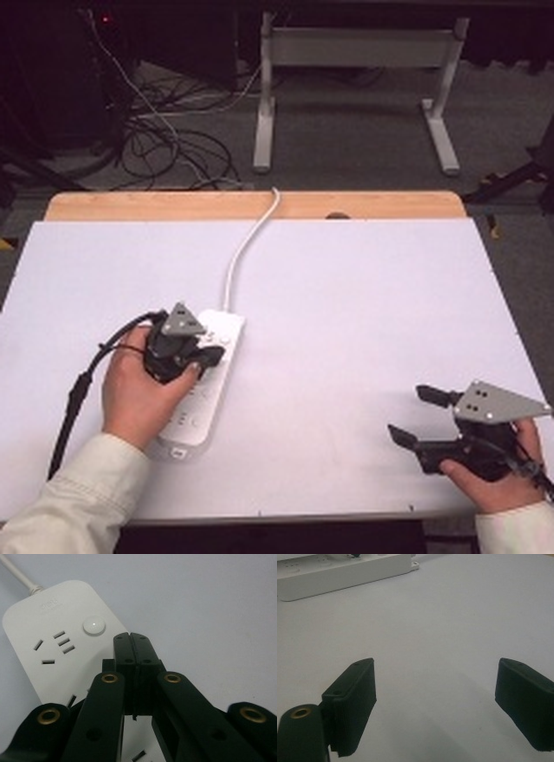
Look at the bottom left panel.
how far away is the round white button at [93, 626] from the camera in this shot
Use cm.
Around 12.4 cm

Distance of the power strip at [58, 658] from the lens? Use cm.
Around 11.5 cm

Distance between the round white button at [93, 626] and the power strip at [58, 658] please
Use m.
Around 0.031 m

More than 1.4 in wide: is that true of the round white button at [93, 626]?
No

